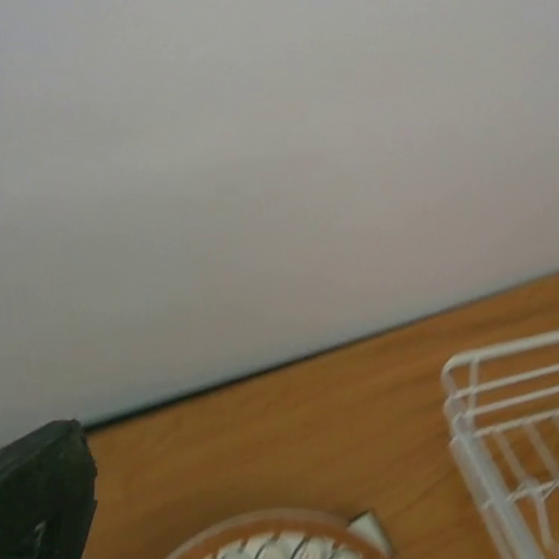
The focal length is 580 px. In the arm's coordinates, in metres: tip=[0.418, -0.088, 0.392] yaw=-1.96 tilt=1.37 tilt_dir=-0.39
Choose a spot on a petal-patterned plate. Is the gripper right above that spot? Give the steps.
Petal-patterned plate: at (266, 553)
Where the gripper would land: below the picture
Gap right in the picture ≈ -0.064 m
Gap up in the picture ≈ 0.134 m
Picture right, in the arm's axes = (cos(yaw), sin(yaw)) = (cos(-1.96), sin(-1.96)) = (-0.379, -0.925)
Picture up, in the arm's axes = (-sin(yaw), cos(yaw)) = (0.925, -0.379)
Move = gap right × picture right + gap up × picture up = -0.064 × (-0.379, -0.925) + 0.134 × (0.925, -0.379) = (0.148, 0.008) m
New position = tip + move = (0.418, -0.088) + (0.148, 0.008) = (0.566, -0.080) m
Length of the move = √(0.148² + 0.008²) = 0.148 m
Lined up (within 0.02 m)? 0.148 ≥ 0.02, so no
